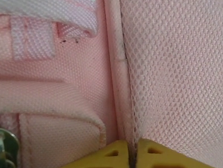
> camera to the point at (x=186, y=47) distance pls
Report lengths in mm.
89 millimetres
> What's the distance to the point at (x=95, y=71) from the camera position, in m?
0.087 metres
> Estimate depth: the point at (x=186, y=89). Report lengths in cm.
9.3 centimetres
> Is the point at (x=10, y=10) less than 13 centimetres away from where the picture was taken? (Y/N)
Y
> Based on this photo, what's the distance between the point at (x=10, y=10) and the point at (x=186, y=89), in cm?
7.1 centimetres
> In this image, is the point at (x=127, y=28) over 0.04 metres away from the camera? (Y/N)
Y
